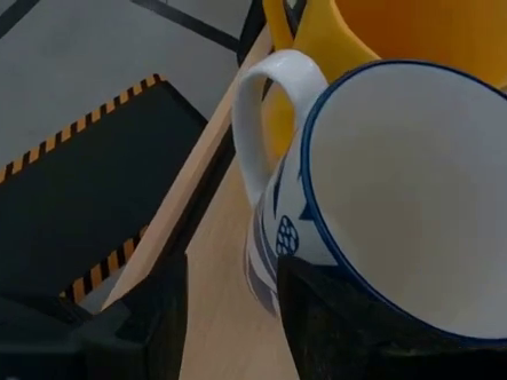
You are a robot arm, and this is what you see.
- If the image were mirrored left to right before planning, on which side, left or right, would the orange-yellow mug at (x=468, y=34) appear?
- left
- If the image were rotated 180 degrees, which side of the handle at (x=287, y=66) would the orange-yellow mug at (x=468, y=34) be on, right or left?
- left
